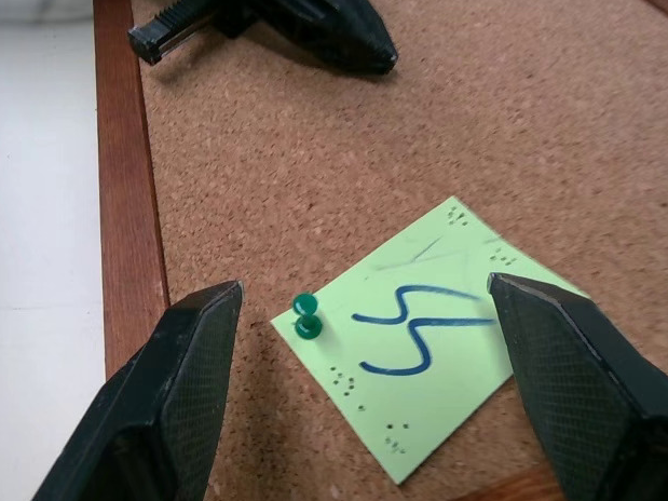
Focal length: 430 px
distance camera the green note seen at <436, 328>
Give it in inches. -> The distance between the lens and the green note seen at <436, 328> is 4.8in.
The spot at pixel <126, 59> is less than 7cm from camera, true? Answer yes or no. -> No.
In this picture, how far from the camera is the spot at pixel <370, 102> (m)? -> Seen from the camera, the spot at pixel <370, 102> lies at a depth of 0.172m.
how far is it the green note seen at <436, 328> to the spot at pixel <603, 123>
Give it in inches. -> As the crow flies, the green note seen at <436, 328> to the spot at pixel <603, 123> is 4.6in.
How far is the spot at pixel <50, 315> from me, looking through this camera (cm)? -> The distance between the lens and the spot at pixel <50, 315> is 12.8cm.
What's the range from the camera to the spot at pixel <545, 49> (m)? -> From where the picture was taken, the spot at pixel <545, 49> is about 0.196m away.
